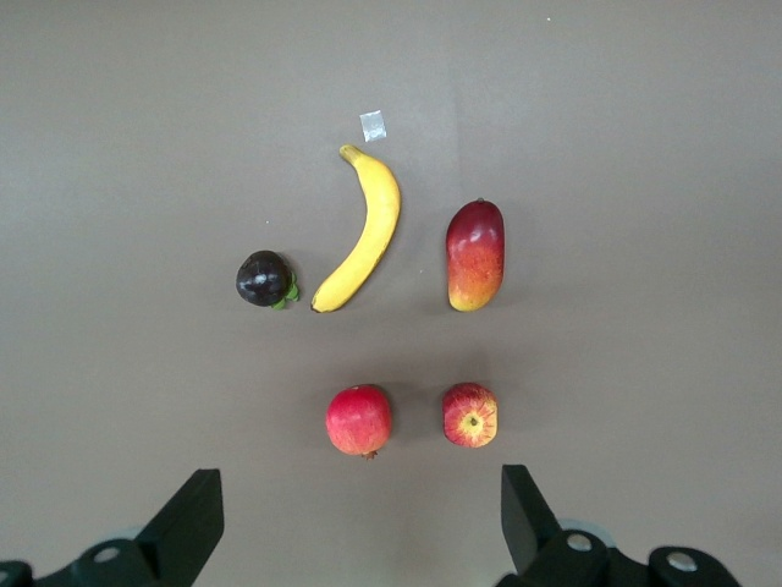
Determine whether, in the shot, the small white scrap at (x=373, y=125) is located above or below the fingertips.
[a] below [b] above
[b] above
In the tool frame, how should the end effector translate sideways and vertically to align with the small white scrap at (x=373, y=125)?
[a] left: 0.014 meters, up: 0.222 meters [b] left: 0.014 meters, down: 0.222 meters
[a] left: 0.014 meters, up: 0.222 meters
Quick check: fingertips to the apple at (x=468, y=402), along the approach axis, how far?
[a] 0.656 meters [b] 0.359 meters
[b] 0.359 meters
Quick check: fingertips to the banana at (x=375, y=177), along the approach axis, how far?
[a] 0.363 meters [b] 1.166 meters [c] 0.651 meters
[a] 0.363 meters
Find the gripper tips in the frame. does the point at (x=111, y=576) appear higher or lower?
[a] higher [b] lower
[b] lower
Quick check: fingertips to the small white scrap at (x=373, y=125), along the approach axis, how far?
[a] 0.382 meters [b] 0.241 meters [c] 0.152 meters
[a] 0.382 meters
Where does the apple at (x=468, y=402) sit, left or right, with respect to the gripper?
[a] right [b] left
[a] right
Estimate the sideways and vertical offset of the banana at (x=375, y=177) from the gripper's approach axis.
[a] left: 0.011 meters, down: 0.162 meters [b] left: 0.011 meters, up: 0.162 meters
[b] left: 0.011 meters, up: 0.162 meters
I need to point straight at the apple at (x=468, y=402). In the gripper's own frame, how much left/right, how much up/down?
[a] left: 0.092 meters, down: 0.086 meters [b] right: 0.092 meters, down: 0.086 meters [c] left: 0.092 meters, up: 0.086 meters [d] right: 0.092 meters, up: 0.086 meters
[b] right: 0.092 meters, down: 0.086 meters
